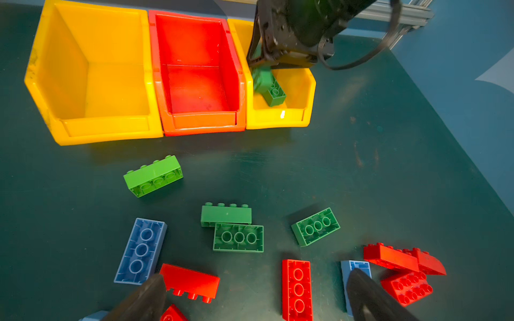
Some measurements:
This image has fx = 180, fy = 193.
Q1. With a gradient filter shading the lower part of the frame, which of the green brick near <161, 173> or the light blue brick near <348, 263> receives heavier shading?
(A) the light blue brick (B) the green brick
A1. (A)

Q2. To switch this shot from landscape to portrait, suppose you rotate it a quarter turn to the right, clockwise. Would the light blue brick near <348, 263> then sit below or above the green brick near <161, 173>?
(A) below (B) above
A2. (A)

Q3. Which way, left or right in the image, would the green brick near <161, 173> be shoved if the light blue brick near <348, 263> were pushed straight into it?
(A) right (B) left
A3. (B)

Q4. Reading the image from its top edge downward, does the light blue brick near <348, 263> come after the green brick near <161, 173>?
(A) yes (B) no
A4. (A)

